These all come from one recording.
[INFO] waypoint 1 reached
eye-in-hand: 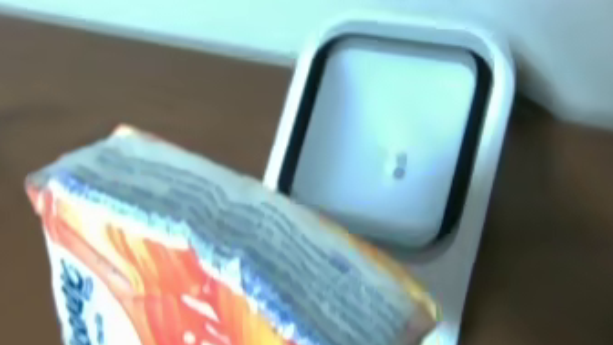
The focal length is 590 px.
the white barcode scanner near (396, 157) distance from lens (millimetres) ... 216
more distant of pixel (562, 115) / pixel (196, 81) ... pixel (196, 81)
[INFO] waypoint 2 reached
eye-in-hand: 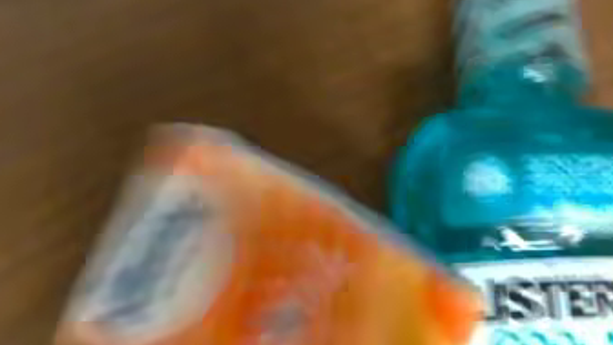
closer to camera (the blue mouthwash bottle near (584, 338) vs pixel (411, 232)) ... blue mouthwash bottle near (584, 338)
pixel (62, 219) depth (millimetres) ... 144
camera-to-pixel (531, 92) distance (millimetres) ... 150
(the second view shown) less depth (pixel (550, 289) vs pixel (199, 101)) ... pixel (550, 289)
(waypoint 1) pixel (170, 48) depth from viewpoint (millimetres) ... 387
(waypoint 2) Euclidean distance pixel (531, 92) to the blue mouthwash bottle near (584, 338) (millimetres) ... 63
